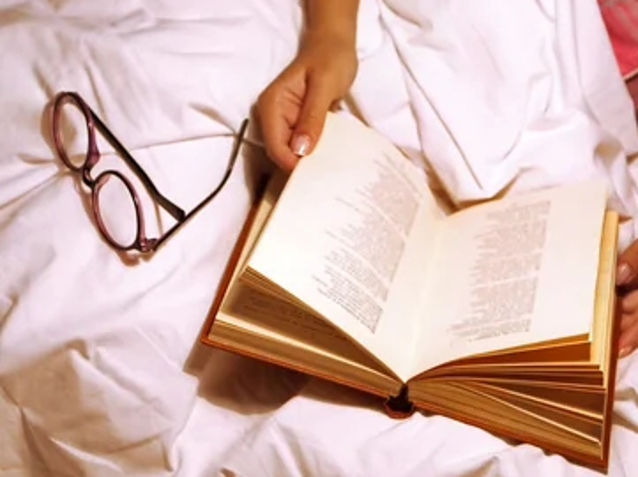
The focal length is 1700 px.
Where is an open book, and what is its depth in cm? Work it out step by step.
Position in the image: (432, 292)
Edge pixels: (244, 232), (612, 352)
Span in the image = √((612 - 244)² + (352 - 232)²) = 387 px
Real span ≈ 25.2 cm
Depth = focal length × real span / span in the image = 1700 × 25.2 / 387 = 110.7 cm
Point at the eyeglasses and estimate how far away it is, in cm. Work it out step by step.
Position in the image: (113, 182)
Edge pixels: (52, 115), (175, 232)
Span in the image = √((175 - 52)² + (232 - 115)²) = 170 px
Real span ≈ 11.4 cm
Depth = focal length × real span / span in the image = 1700 × 11.4 / 170 = 114.0 cm
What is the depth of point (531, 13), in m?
1.29
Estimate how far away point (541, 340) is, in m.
1.07
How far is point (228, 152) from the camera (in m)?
1.20
